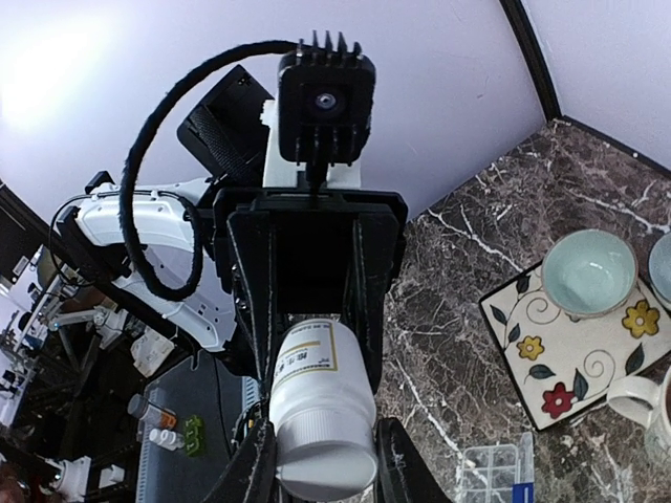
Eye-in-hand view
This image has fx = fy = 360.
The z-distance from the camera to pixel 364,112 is 5.1 inches.
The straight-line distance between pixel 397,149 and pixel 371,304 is 22.4 inches.
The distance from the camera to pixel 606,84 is 17.1 inches.
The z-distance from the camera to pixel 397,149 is 25.8 inches.
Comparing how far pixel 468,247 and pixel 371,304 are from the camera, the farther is pixel 468,247.
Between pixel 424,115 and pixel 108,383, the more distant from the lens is pixel 108,383.
